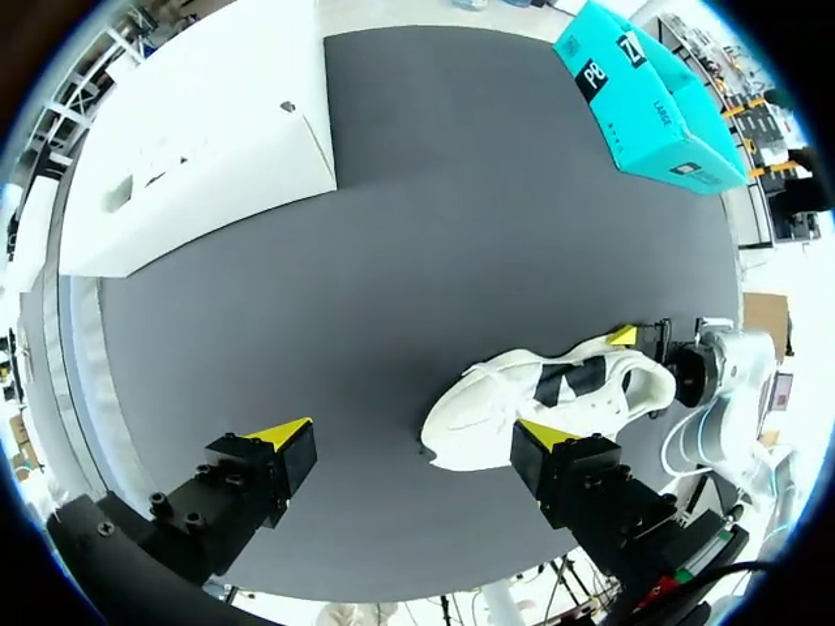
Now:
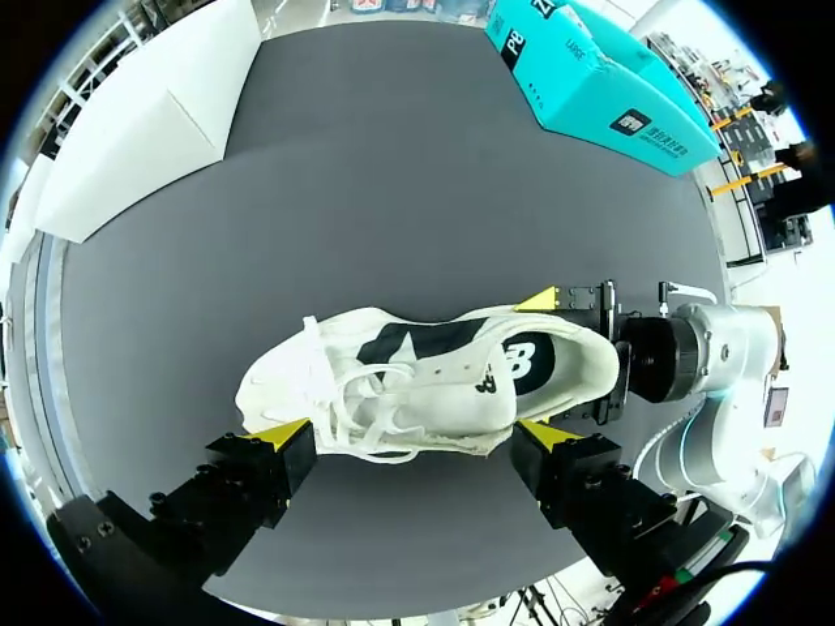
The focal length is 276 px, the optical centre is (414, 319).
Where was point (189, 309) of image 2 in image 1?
[325, 357]
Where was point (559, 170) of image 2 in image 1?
[631, 212]
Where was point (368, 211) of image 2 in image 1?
[506, 262]
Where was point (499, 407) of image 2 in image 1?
[618, 422]
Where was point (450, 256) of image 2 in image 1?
[565, 300]
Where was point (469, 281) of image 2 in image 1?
[576, 319]
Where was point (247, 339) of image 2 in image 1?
[402, 381]
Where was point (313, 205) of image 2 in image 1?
[456, 253]
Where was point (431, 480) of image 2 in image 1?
hidden
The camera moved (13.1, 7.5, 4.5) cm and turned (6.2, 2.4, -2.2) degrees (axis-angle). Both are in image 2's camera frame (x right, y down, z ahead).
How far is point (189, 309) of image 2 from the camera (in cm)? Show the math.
Same point in image 1: (325, 357)
Lens distortion: too large to triangulate
Depth by eye ≈ 21.9 cm
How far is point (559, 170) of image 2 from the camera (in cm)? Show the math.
Same point in image 1: (631, 212)
Lens distortion: too large to triangulate
Depth by eye ≈ 27.5 cm
